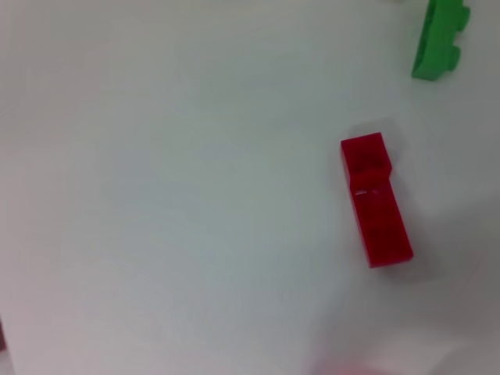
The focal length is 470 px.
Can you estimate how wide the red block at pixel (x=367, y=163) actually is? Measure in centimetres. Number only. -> 1.5
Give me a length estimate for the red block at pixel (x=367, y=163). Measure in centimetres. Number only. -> 5.0
